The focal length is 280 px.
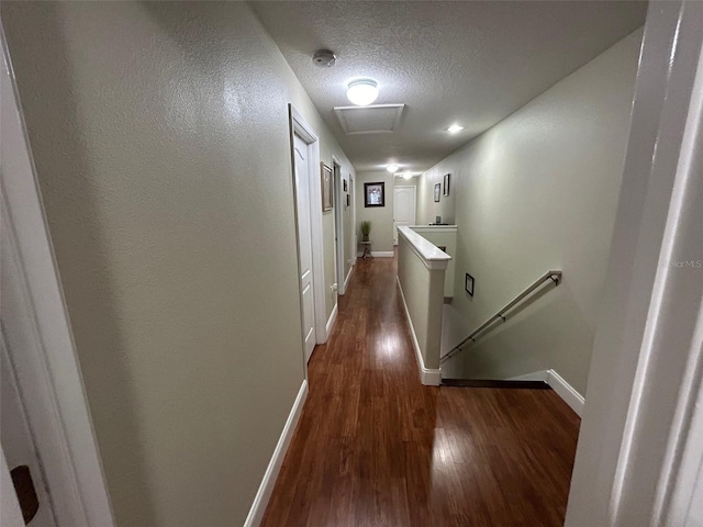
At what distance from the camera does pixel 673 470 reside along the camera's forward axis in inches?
14.1

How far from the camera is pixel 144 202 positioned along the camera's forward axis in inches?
25.9

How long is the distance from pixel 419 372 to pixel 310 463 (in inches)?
44.5

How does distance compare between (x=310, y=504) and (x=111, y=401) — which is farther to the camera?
(x=310, y=504)

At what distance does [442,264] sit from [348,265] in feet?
11.4

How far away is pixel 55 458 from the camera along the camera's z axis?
43 cm

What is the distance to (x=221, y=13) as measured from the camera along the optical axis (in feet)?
3.25

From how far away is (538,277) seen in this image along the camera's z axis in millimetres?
2385

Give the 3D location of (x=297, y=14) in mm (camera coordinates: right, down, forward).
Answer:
(-246, -1127, 1285)

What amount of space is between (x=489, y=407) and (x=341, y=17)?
2.44 meters

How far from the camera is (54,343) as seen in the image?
412 millimetres

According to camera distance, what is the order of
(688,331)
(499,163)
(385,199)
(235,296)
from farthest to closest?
(385,199), (499,163), (235,296), (688,331)

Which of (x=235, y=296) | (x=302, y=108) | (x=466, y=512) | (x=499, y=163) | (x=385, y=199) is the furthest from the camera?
(x=385, y=199)

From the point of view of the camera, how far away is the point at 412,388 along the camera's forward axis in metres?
2.18

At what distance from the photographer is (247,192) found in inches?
46.7

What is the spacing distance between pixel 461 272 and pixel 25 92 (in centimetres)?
489

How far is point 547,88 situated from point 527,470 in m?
2.64

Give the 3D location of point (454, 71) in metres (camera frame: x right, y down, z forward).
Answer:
(0.68, -1.27, 1.88)

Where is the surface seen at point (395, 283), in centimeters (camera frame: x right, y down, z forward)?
(81, 37, 515)

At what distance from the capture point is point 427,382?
2.21 m

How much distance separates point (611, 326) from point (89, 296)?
0.91m

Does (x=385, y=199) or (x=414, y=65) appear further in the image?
(x=385, y=199)
